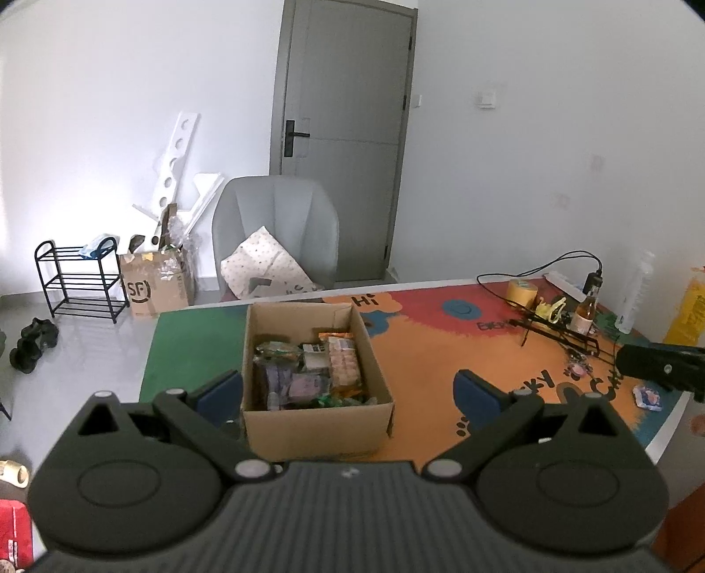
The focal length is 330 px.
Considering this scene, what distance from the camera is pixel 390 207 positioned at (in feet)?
7.419

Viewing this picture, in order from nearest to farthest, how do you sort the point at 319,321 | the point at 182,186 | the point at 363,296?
the point at 319,321 → the point at 363,296 → the point at 182,186

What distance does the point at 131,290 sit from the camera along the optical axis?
162.2 cm

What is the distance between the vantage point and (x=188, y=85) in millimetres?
1463

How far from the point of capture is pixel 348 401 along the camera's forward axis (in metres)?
0.382

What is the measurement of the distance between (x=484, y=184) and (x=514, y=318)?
92.1 cm

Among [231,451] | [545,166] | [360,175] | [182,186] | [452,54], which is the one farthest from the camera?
[360,175]

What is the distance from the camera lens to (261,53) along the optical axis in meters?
1.515

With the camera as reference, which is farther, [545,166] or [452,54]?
[452,54]

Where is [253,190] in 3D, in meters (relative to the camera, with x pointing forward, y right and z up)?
(1.162, -0.363, 0.396)

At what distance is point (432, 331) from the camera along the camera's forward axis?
62.8cm

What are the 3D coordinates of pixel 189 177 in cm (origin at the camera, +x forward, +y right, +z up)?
(172.6, -96.3, 71.2)

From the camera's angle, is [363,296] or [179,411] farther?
[363,296]

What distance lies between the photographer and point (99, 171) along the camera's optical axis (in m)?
1.481

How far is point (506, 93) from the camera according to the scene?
3.662ft

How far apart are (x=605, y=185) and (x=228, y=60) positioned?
6.490 feet

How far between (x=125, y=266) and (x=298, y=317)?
5.315ft

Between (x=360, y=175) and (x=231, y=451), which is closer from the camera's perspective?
(x=231, y=451)

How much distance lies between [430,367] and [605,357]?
45.5cm

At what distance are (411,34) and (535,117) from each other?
129.8 centimetres

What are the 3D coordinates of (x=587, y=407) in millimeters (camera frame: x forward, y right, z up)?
(73, 69, -32)

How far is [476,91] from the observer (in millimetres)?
1290

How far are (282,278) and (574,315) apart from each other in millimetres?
945
